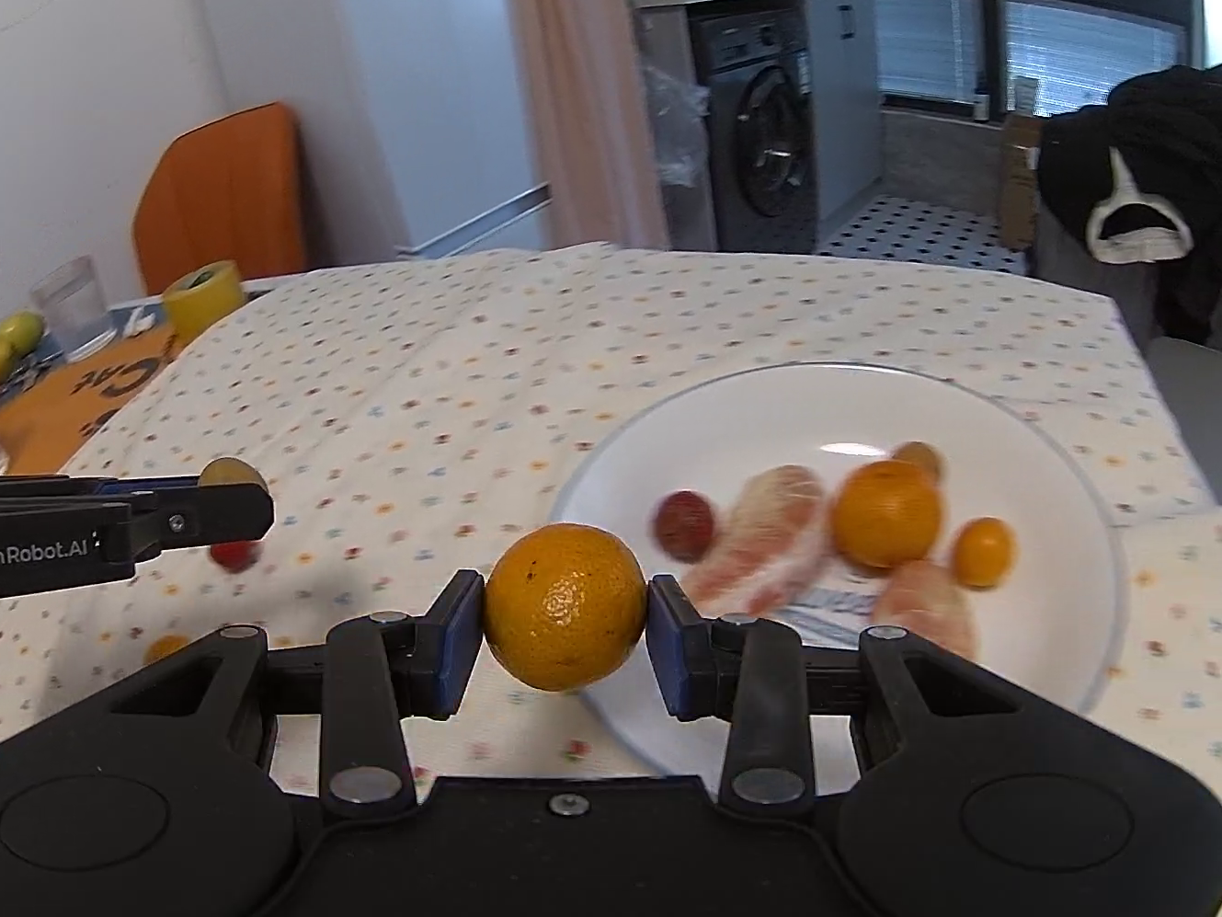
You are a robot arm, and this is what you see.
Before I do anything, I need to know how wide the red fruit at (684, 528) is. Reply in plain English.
In reality, the red fruit at (684, 528) is 24 millimetres wide.
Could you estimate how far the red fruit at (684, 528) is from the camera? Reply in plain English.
The depth at the red fruit at (684, 528) is 253 millimetres.
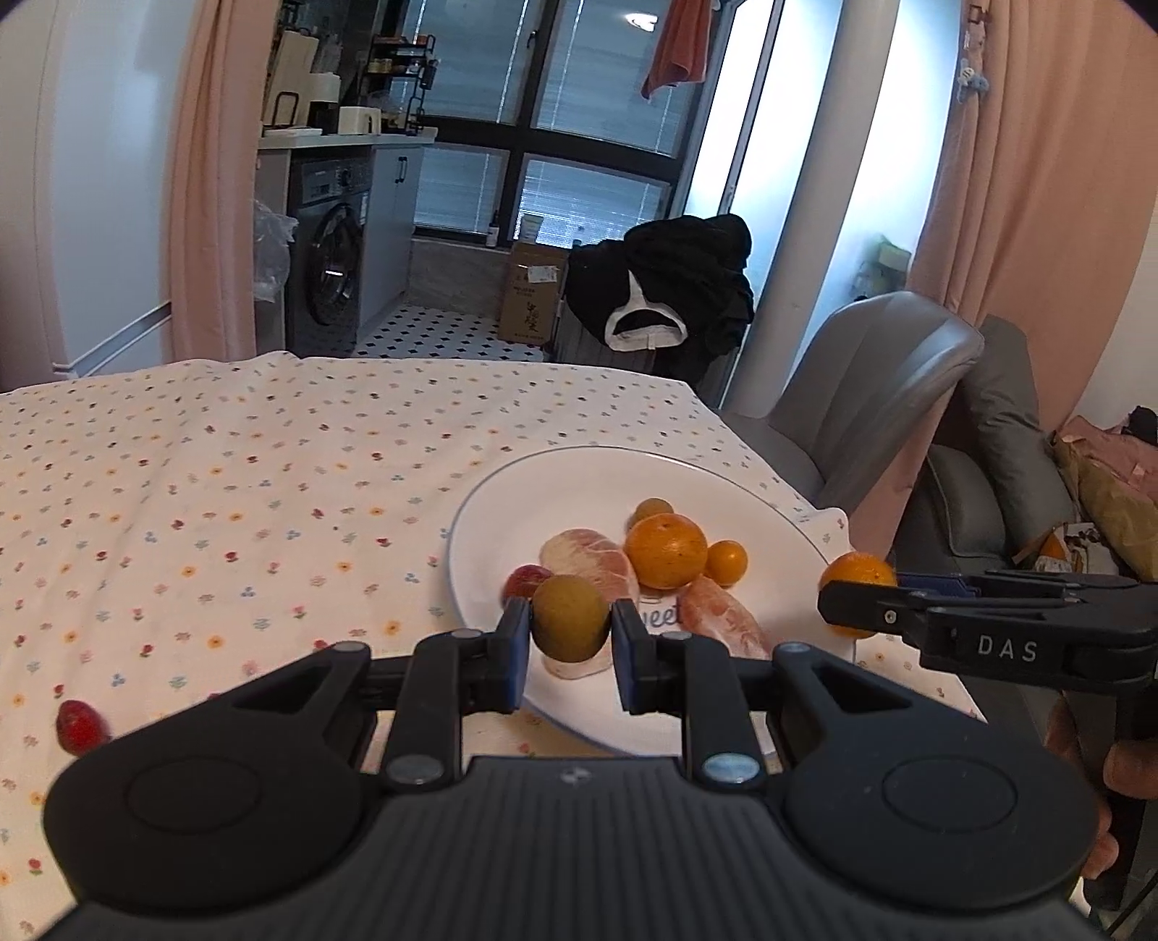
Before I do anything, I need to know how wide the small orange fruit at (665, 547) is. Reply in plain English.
In reality, the small orange fruit at (665, 547) is 41 millimetres wide.
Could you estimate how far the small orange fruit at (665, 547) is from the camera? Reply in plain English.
The depth at the small orange fruit at (665, 547) is 270 millimetres.
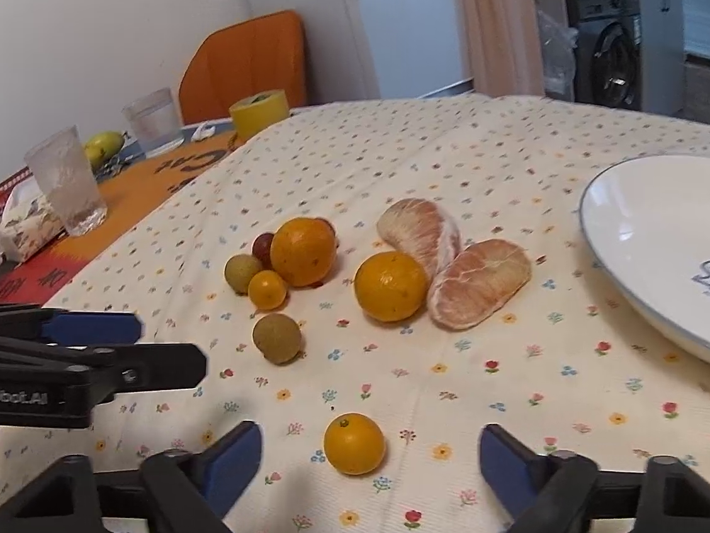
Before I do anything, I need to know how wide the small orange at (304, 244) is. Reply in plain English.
In reality, the small orange at (304, 244) is 41 millimetres wide.
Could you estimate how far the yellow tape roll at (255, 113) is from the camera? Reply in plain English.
The depth at the yellow tape roll at (255, 113) is 570 millimetres.
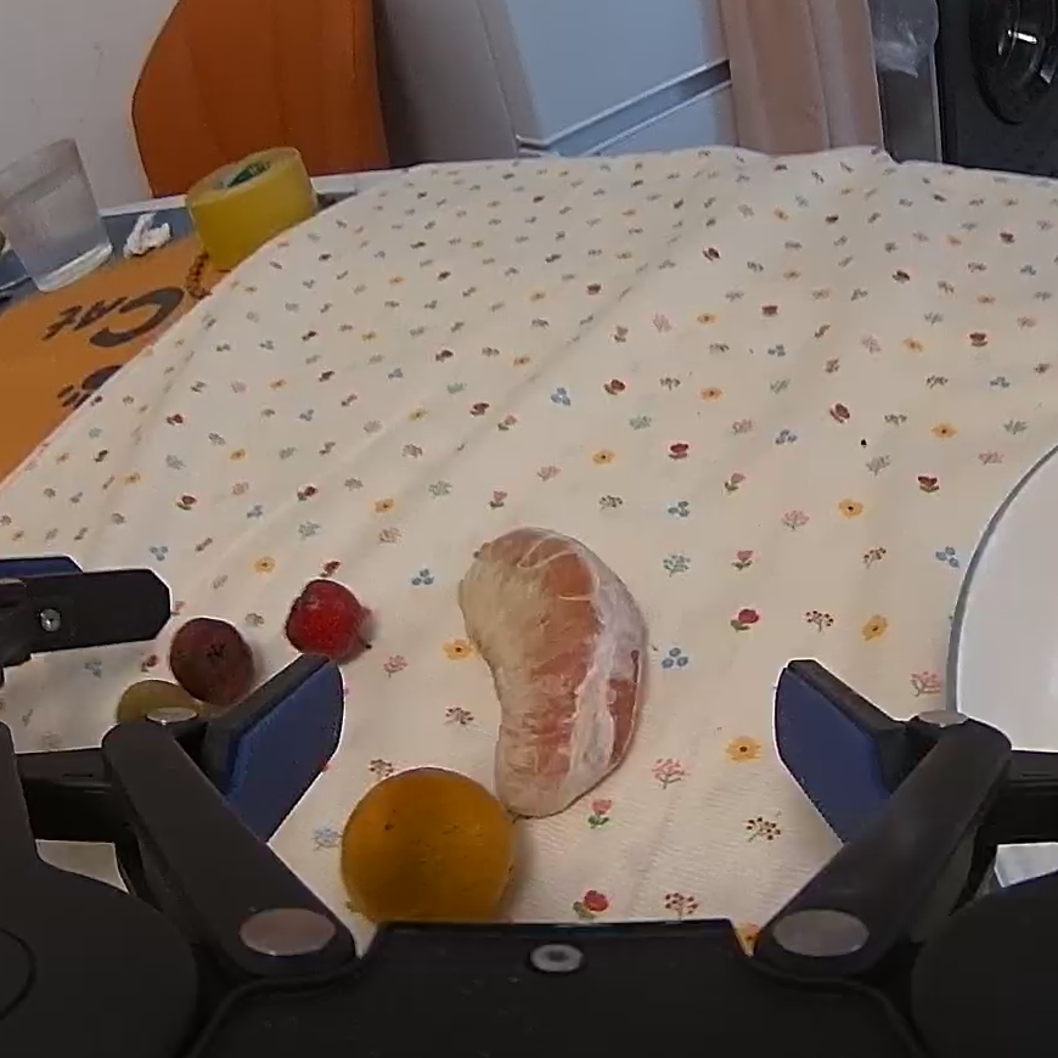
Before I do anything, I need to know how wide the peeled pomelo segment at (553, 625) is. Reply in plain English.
In reality, the peeled pomelo segment at (553, 625) is 41 millimetres wide.
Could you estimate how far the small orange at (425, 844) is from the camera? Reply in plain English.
The depth at the small orange at (425, 844) is 180 millimetres.
